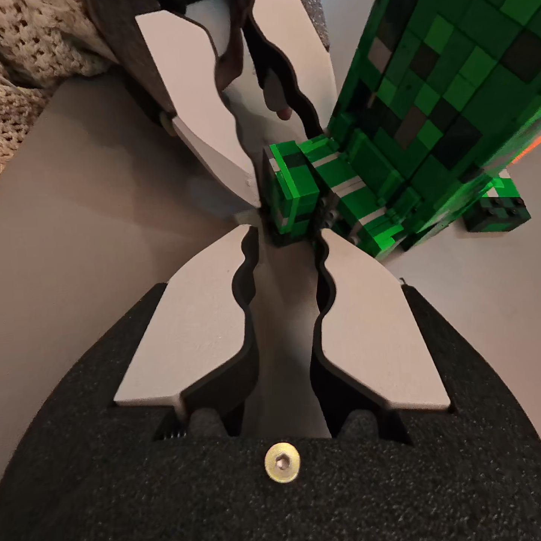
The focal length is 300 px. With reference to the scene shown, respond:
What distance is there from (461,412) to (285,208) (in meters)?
0.10

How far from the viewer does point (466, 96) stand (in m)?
0.08

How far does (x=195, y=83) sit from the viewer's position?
129mm

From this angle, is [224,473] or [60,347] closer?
[224,473]

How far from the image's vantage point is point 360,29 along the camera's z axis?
0.885ft

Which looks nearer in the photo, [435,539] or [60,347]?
[435,539]

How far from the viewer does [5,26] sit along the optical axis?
0.18 metres

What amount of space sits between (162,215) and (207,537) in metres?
0.16

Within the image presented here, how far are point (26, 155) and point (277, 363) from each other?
0.19 metres

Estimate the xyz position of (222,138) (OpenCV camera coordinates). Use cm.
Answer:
(-2.1, -6.1, 13.5)

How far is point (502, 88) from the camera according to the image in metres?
0.07

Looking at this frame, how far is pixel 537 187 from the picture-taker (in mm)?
212

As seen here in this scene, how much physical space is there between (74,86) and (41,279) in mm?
143

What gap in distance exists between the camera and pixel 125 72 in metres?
0.22

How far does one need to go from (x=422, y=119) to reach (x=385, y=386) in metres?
0.09

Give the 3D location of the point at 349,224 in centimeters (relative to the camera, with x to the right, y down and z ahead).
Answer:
(3.6, -2.1, 13.2)

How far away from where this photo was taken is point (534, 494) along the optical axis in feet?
0.16

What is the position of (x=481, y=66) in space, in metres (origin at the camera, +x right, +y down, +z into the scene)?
(0.057, -0.055, 0.076)

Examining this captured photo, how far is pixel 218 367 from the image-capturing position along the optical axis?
2.77 inches

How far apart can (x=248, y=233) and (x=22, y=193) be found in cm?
14.4
